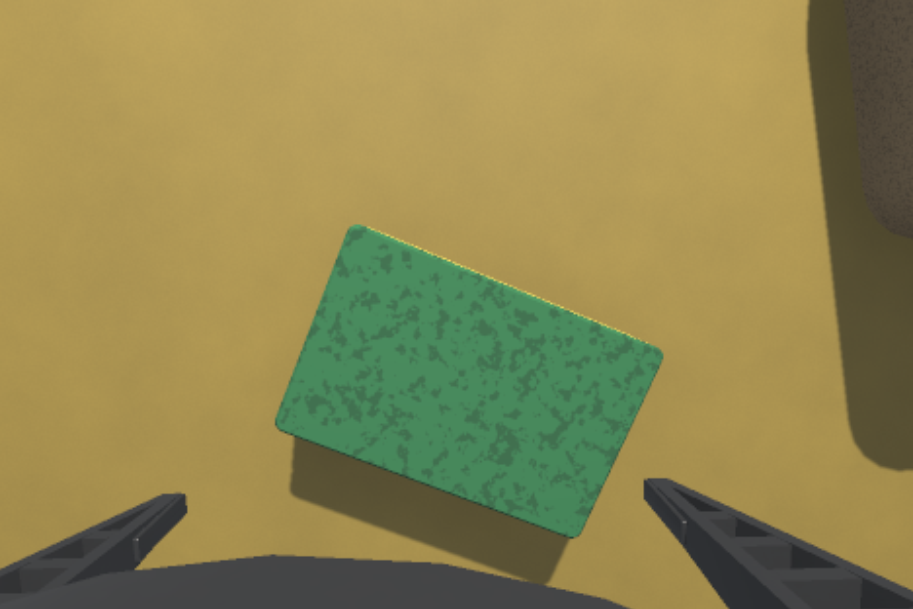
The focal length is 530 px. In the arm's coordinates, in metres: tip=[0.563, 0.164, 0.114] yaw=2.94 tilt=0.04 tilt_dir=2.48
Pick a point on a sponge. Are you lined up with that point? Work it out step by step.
Sponge: pixel (465, 383)
Spot straight below the gripper: (416, 424)
Offset right in the image ≈ 0.014 m
Offset up in the image ≈ 0.012 m
Image right, in the arm's axes = (cos(yaw), sin(yaw)) = (cos(2.94), sin(2.94)) = (-0.980, 0.200)
Image up, in the arm's axes = (-sin(yaw), cos(yaw)) = (-0.200, -0.980)
Move = offset right * image right + offset up * image up = 0.014 * (-0.980, 0.200) + 0.012 * (-0.200, -0.980) = (-0.016, -0.009) m
Goal = tip + move = (0.563, 0.164) + (-0.016, -0.009) = (0.547, 0.155) m
Distance to move = sqrt((-0.016)^2 + (-0.009)^2) = 0.018 m
Lined up (within 0.02 m)? 0.018 < 0.02, so yes
